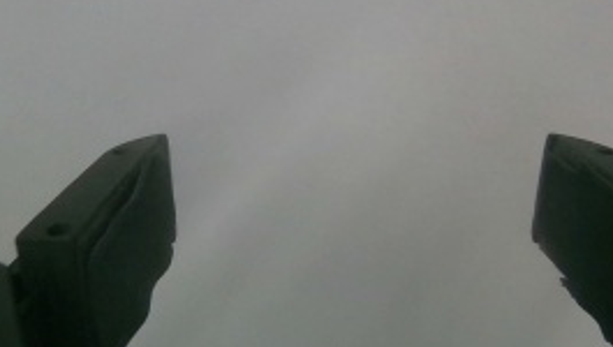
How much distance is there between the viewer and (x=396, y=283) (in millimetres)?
189

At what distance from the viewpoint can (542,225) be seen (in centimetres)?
9.4

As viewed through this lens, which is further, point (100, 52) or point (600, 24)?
point (600, 24)

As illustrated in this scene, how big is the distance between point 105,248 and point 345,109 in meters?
0.14

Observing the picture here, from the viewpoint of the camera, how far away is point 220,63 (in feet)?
0.62

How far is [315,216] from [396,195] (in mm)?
33

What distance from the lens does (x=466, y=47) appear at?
208mm

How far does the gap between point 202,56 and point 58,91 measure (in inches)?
2.07

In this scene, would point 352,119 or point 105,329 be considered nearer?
point 105,329

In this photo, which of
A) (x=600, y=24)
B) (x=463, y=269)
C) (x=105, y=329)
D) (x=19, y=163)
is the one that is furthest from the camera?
(x=600, y=24)

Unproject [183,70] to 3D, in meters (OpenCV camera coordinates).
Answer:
(-0.046, -0.039, 0.186)

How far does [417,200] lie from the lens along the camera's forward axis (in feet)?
0.64

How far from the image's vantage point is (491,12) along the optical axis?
213 millimetres

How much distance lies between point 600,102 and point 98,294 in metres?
0.22

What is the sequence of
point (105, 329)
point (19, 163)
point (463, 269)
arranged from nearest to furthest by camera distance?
point (105, 329) < point (19, 163) < point (463, 269)

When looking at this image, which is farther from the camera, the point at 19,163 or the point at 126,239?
the point at 19,163

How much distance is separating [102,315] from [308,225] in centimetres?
12.0

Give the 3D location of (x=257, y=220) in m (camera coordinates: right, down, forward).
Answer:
(-0.018, 0.017, 0.183)

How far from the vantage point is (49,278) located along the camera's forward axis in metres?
0.07

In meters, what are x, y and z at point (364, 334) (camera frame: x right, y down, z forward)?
(0.021, 0.057, 0.185)

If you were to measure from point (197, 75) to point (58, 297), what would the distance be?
0.435 ft

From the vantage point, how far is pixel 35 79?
17.6 centimetres

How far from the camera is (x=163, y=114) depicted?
0.599 feet
